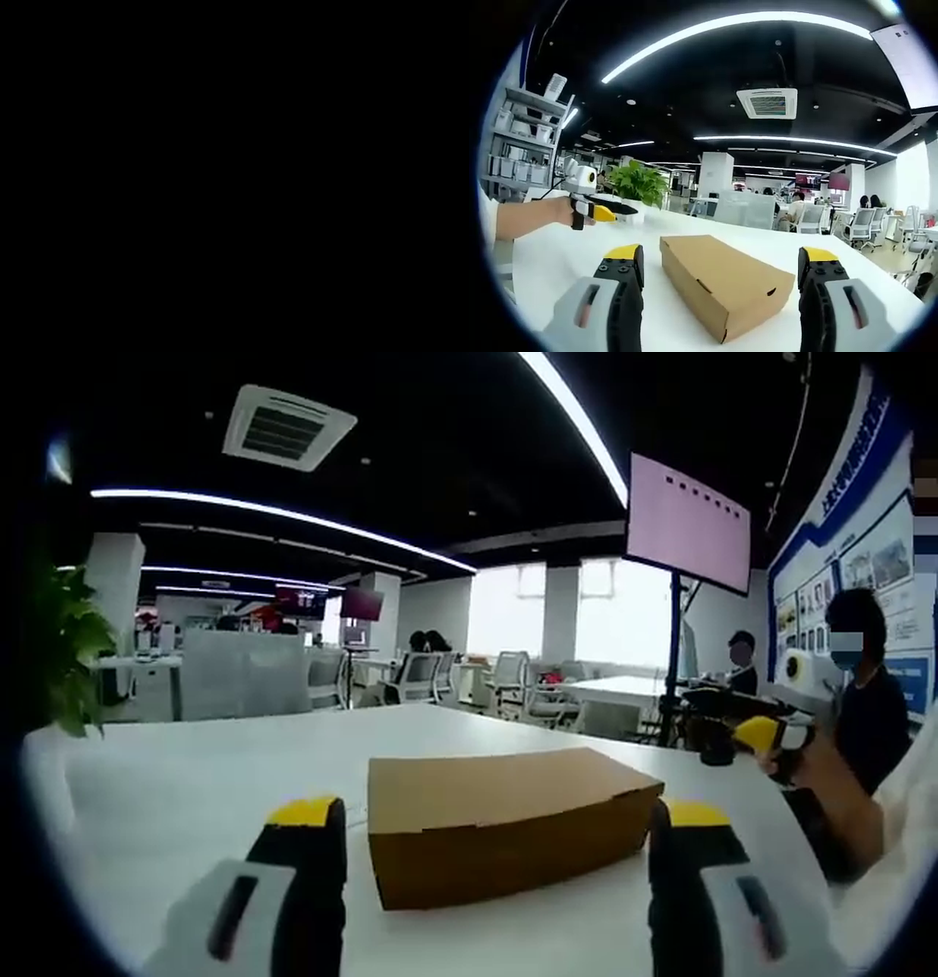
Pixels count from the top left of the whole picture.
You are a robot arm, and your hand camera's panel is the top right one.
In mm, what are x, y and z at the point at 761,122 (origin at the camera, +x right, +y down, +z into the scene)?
(1040, -1269, 3201)

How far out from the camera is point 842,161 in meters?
4.347

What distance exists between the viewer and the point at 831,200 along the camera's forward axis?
265.8 centimetres

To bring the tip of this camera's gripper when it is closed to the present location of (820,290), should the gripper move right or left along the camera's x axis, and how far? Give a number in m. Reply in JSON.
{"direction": "right", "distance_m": 0.041}

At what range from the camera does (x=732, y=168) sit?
5654 mm

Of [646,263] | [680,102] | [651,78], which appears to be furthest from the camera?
[680,102]

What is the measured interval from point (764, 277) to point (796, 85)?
262.7cm

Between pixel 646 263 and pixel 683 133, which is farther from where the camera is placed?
pixel 683 133

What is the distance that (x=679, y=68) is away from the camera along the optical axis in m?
1.888

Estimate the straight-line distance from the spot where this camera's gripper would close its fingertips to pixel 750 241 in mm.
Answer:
643

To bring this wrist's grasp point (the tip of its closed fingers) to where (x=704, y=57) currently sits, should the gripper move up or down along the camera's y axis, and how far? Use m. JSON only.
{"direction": "up", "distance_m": 1.741}

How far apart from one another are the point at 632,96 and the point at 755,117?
257.1 centimetres

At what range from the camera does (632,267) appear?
0.063 m

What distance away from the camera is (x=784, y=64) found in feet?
5.061

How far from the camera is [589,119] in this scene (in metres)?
3.258

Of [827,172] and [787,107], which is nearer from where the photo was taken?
[787,107]

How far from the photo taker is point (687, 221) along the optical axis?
99.5 centimetres

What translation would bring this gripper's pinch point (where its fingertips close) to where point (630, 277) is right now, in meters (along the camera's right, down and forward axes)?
(-0.053, -0.007, -0.073)

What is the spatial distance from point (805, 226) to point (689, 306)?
7.810 feet

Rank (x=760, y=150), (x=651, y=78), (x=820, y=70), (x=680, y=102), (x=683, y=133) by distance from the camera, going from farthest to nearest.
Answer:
(x=760, y=150) → (x=683, y=133) → (x=680, y=102) → (x=651, y=78) → (x=820, y=70)

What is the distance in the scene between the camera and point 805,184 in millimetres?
2944

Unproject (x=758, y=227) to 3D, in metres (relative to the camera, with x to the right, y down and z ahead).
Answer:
(0.299, 0.339, 1.018)

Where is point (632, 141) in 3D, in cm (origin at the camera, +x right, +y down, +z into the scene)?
(-305.2, -134.2, 494.5)

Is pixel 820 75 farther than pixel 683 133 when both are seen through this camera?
No

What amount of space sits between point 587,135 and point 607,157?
126.6 centimetres

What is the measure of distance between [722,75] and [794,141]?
9.613 ft

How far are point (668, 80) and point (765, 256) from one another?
275.2 cm
